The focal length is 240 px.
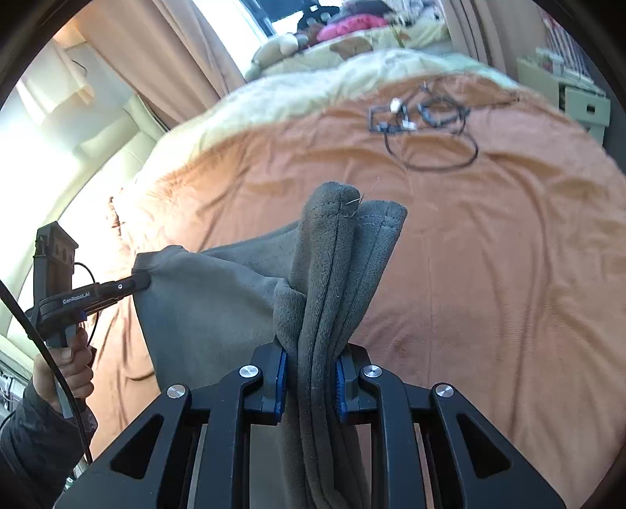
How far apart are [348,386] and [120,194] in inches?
53.12

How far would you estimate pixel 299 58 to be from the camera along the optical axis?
93.2 centimetres

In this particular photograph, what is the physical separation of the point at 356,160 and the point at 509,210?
0.29 meters

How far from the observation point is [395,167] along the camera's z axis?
1.235 feet

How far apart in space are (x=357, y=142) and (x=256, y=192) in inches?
9.79

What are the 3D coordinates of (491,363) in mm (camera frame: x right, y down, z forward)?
(162, 90, 167)

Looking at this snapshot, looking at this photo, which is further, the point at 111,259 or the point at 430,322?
the point at 111,259

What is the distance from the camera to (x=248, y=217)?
1.652ft

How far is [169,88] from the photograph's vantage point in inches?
42.94

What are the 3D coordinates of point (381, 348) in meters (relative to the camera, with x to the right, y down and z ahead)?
(0.070, 0.086, 0.234)

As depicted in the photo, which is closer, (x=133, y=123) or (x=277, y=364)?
(x=277, y=364)

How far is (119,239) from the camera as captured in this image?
0.79 meters

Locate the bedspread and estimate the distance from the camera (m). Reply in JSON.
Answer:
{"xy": [508, 255], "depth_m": 0.212}

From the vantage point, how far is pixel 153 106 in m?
1.20

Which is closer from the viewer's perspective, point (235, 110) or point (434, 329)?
point (434, 329)

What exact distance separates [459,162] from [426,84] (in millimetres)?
275

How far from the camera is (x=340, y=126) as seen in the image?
1.701 feet

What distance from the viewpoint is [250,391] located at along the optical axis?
0.07 meters
